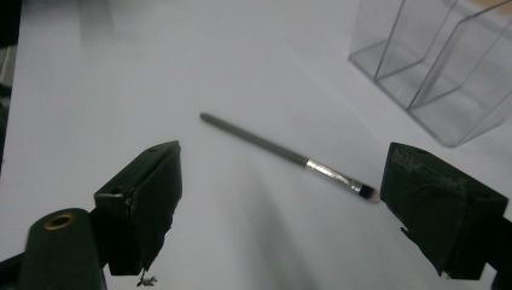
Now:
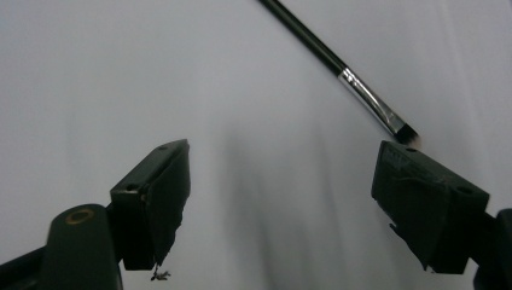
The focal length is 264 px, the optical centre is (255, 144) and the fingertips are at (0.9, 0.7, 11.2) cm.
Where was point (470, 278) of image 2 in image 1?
[487, 284]
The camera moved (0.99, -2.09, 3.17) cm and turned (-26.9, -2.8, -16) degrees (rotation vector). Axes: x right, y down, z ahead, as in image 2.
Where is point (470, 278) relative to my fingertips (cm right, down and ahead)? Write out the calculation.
In image 1: (487, 284)
Lens distortion: small
Corrected for the turn = (487, 284) rotated by (26.9, 2.8, 16) degrees = (444, 203)
Shift in y = 203 - 278 = -75 px
Pixels from centre = 203 - 144 = 59 px
Depth = (focal length · move down - pixels from centre · move ahead) / shift = (264 · (-2.09) - 59 · 3.17) / (-75) = (-551.76 - 187.03) / (-75) = -738.79 / (-75) = 9.9 cm
Right of the camera = (x - centre x) · depth / focal length = (470 - 255) · 9.9 / 264 = 8.1 cm
Down from the camera = (y - centre y) · depth / focal length = (278 - 144) · 9.9 / 264 = 5.0 cm
Offset = (right, down, depth) - fingertips = (8.1, 5.0, 9.9) - (0.9, 0.7, 11.2) = (7.2, 4.3, -1.3) cm
Between the fingers? no
